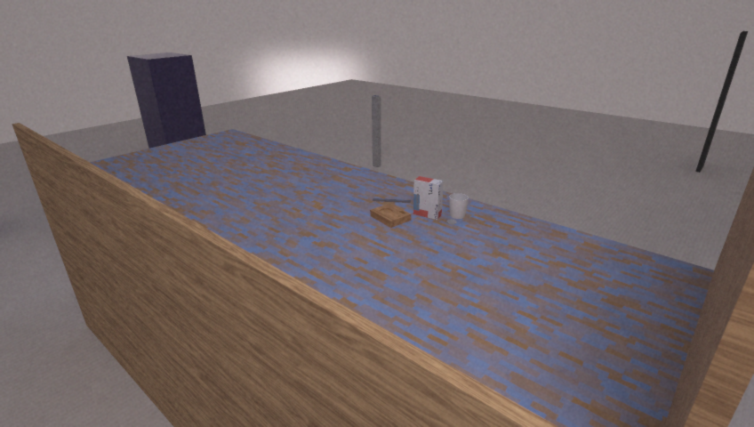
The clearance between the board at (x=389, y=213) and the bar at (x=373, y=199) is 5.0 cm.
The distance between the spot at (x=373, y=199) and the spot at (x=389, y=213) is 11.9 cm.
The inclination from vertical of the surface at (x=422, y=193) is 0 degrees.
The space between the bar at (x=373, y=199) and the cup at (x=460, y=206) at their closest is 12.5 cm.
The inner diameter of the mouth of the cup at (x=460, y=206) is 4.7 cm.
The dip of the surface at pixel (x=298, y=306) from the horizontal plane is 90 degrees.
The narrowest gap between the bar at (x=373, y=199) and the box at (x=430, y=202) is 5.1 cm.
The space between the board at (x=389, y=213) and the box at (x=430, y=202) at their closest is 2.9 cm.
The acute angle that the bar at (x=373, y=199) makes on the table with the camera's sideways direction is 8 degrees.
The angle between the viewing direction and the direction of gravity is 64 degrees.
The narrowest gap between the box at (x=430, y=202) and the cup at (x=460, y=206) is 1.8 cm.
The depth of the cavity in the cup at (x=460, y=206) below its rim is 5.2 cm.
